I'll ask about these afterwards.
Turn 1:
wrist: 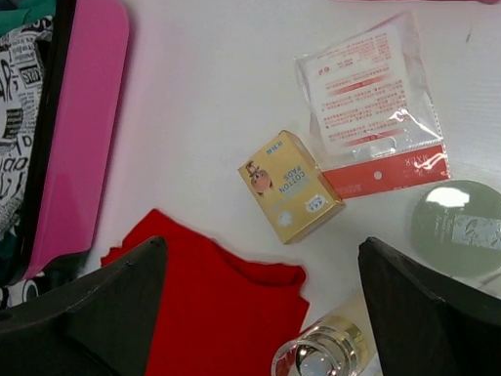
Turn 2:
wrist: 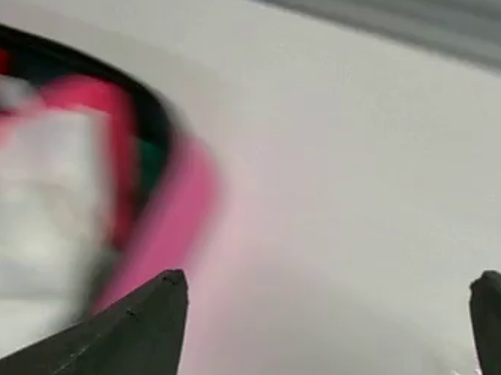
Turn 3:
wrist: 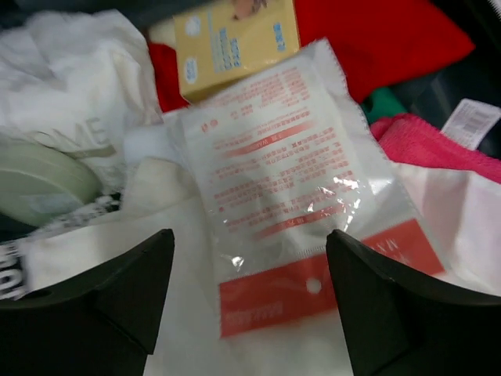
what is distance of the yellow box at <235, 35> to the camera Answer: around 208 mm
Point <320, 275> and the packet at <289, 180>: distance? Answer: around 52 mm
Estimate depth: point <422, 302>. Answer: around 67 mm
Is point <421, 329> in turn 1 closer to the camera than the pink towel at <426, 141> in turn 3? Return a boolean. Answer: true
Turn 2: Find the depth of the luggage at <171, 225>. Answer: around 439 mm
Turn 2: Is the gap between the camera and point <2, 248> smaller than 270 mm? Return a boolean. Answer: false
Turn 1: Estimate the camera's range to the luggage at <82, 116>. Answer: around 476 mm
